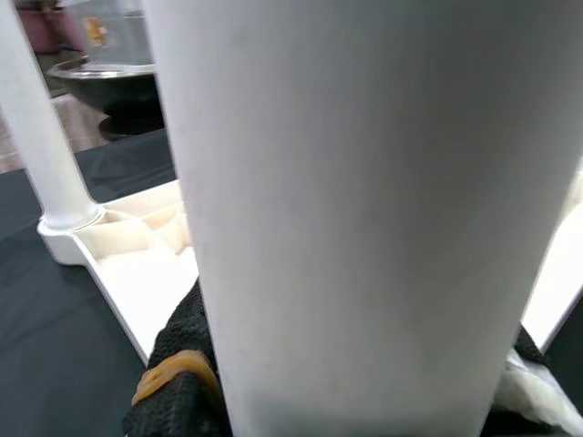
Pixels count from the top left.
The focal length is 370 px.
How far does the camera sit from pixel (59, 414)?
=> about 16.8 centimeters
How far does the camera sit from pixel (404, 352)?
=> about 5.7 centimeters
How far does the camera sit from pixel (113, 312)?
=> about 22.1 centimeters
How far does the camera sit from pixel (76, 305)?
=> about 22.7 centimeters
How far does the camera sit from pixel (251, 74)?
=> about 4.6 centimeters
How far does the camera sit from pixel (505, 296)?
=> about 5.7 centimeters
